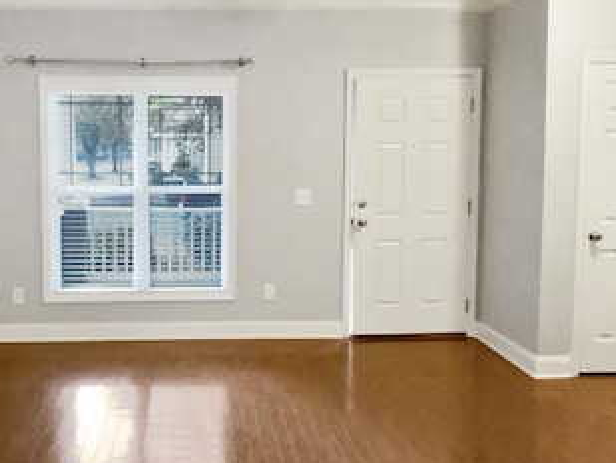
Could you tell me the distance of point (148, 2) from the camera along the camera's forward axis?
675 centimetres

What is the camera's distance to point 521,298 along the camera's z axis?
6.30m

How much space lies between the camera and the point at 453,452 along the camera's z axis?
4397 millimetres

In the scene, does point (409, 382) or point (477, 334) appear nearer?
point (409, 382)

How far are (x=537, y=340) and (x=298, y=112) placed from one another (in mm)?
2404

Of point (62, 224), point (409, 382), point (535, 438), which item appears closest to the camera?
point (535, 438)

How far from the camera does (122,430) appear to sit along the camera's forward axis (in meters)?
4.60

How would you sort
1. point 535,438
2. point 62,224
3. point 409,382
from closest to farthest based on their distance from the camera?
point 535,438
point 409,382
point 62,224

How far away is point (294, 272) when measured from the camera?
7.05 metres

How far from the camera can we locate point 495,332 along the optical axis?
680 centimetres

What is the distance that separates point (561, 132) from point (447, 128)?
1.29 m

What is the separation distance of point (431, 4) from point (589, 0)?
1.40m

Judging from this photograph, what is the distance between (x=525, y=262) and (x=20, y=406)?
335 centimetres

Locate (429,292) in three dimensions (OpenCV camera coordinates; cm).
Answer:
(92, 47, 716)

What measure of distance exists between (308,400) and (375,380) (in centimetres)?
69

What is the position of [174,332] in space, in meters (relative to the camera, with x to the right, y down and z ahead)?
(-1.02, 0.77, 6.96)

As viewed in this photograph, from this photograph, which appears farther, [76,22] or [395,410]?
[76,22]

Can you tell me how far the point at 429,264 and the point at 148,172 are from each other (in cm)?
223

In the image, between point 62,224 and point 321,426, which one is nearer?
point 321,426

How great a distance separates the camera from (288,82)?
6.97 metres

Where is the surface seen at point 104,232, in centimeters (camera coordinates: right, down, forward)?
(-154, 1, 692)

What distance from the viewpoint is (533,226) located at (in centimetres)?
610

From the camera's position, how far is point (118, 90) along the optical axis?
682 centimetres
